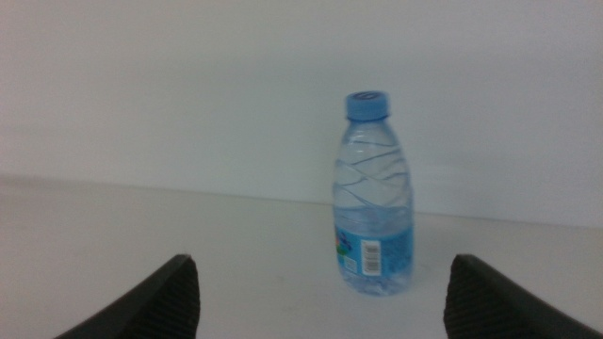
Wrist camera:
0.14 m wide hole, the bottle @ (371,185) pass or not yes
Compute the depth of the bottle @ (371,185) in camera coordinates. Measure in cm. Around 31.9 cm.
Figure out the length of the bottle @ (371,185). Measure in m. Estimated 0.167 m.
